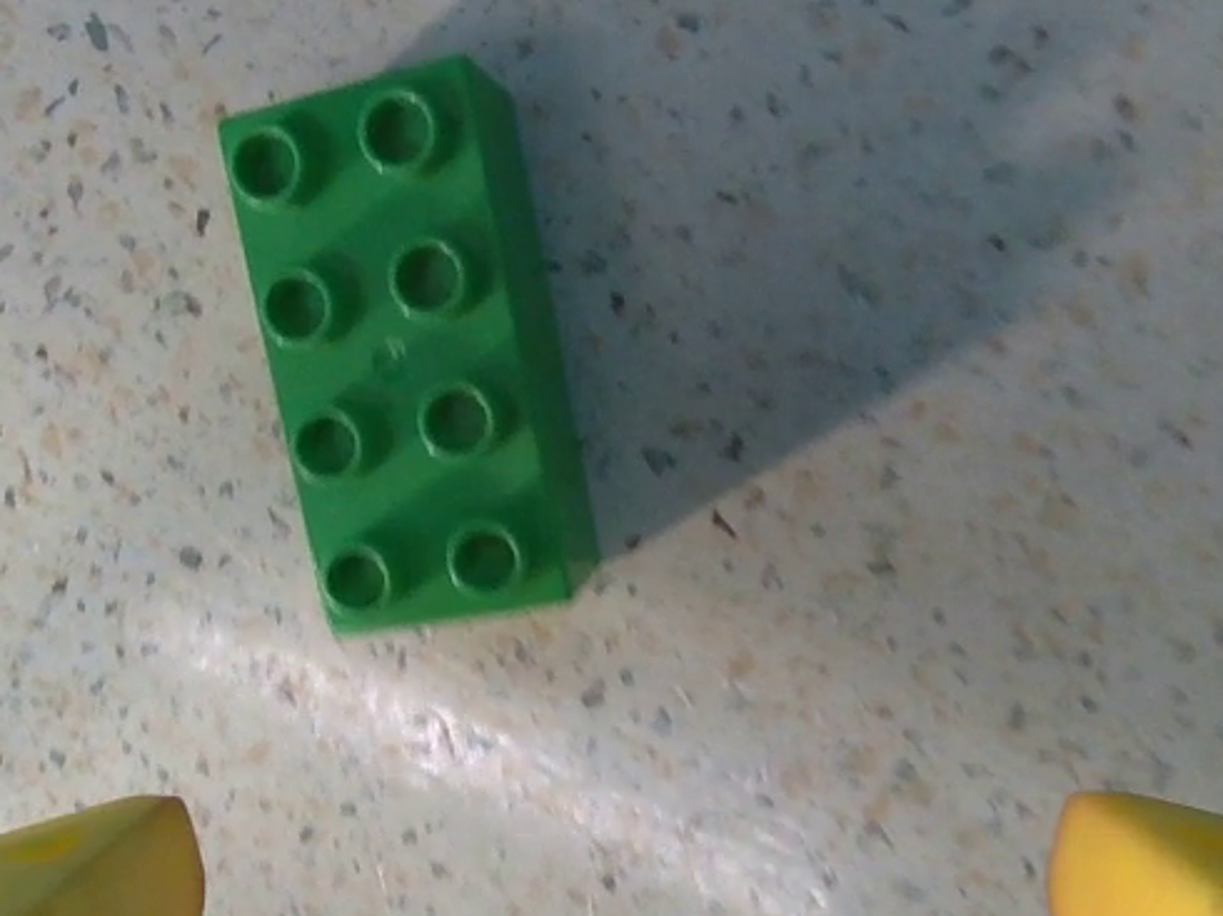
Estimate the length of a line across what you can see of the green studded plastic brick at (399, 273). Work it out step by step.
Real size ~ 6.2 cm
Endpoints: (357, 83), (475, 614)
Apparent size = sqrt((475 - 357)**2 + (614 - 83)**2) = 544 px
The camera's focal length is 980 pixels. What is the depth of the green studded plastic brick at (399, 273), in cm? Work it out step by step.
Depth = focal length * real size / apparent size = 980 * 6.2 / 544 = 11.2 cm
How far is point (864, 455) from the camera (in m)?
0.12
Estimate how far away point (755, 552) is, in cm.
12.9
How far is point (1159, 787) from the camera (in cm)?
12.4
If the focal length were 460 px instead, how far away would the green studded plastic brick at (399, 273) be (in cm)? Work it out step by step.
Depth = focal length * real size / apparent size = 460 * 6.2 / 544 = 5.2 cm
